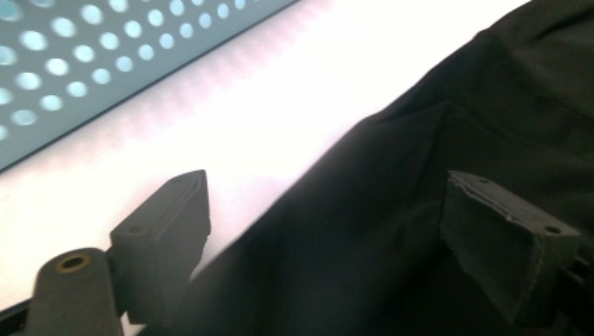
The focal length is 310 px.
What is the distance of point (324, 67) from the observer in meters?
0.203

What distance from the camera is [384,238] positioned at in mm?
134

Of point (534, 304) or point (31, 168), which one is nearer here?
point (534, 304)

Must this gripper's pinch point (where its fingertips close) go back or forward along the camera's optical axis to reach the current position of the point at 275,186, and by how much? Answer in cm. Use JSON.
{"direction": "forward", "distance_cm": 4.2}

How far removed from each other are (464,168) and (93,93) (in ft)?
0.702

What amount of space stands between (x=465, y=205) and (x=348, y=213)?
0.208ft

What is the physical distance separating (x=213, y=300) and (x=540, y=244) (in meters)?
0.114

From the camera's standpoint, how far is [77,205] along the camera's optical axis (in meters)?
0.160

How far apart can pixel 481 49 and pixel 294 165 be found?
0.478ft

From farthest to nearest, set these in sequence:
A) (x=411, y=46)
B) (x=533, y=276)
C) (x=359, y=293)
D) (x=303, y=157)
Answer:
(x=411, y=46), (x=303, y=157), (x=359, y=293), (x=533, y=276)

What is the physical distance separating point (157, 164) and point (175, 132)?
0.024 metres

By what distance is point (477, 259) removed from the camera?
8.0 centimetres

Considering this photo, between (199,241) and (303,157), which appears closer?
(199,241)

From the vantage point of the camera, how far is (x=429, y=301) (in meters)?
0.118

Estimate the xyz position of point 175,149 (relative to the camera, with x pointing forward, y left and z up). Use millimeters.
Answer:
(175, 70, 11)

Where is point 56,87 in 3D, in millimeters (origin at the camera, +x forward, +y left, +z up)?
(169, 134, 45)

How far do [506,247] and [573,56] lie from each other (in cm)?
18.5

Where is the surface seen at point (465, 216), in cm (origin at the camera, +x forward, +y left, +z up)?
(8.5, -4.7, -1.4)

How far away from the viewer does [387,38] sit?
21.3 cm

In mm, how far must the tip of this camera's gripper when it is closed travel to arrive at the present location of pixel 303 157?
52

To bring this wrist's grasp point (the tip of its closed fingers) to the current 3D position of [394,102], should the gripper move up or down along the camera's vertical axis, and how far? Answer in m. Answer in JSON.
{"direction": "up", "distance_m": 0.044}

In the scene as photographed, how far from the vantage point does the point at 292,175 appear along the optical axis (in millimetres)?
157

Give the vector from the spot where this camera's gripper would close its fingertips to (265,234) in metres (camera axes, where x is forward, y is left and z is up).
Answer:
(0.028, 0.023, -0.024)

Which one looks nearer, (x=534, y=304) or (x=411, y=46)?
(x=534, y=304)

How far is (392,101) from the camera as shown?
0.588 ft

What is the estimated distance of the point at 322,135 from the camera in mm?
171

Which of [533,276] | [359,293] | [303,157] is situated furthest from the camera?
[303,157]
